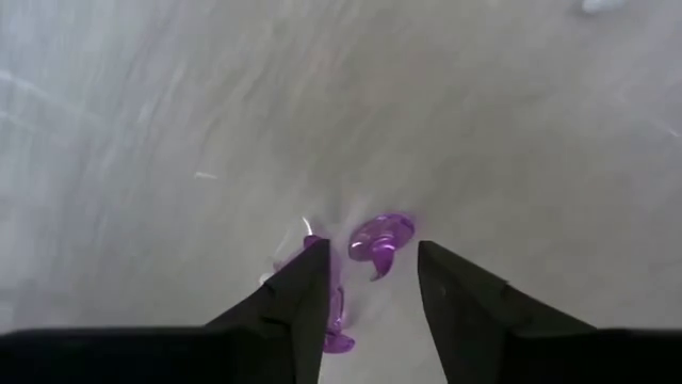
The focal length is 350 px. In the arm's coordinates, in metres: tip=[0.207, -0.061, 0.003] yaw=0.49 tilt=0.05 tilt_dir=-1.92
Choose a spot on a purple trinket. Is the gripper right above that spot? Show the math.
Purple trinket: pixel (379, 239)
Where the gripper would land: (374, 238)
Offset right in the picture ≈ 0.002 m
Offset up in the picture ≈ 0.000 m
Picture right, in the arm's axes = (cos(yaw), sin(yaw)) = (cos(0.49), sin(0.49)) = (0.882, 0.471)
Picture up, in the arm's axes = (-sin(yaw), cos(yaw)) = (-0.471, 0.882)
Move = offset right × picture right + offset up × picture up = 0.002 × (0.882, 0.471) + 0.000 × (-0.471, 0.882) = (0.002, 0.001) m
Target = tip + move = (0.207, -0.061) + (0.002, 0.001) = (0.209, -0.060) m
Distance to move = √(0.002² + 0.001²) = 0.002 m
Lined up (within 0.02 m)? 0.002 < 0.02, so yes
